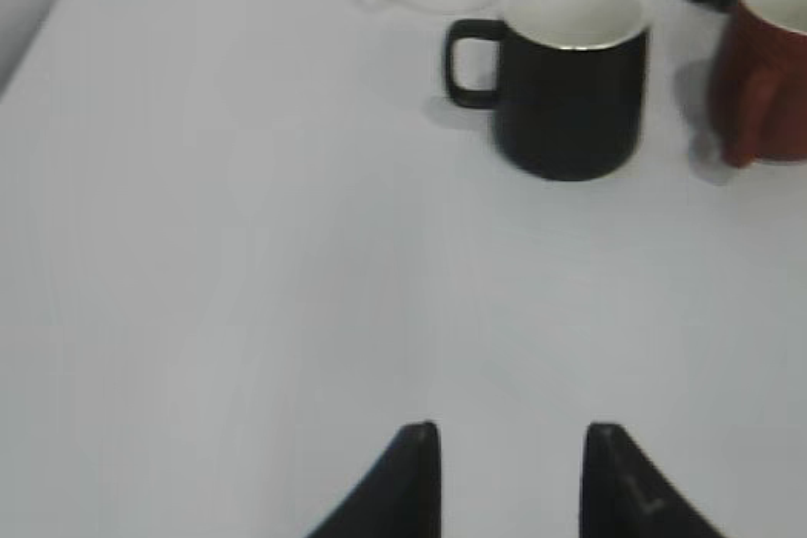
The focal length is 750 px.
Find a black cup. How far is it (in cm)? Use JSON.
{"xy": [566, 71], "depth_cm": 38.6}
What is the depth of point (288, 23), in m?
0.55
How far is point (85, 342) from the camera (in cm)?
35.5
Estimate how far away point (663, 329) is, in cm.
36.1
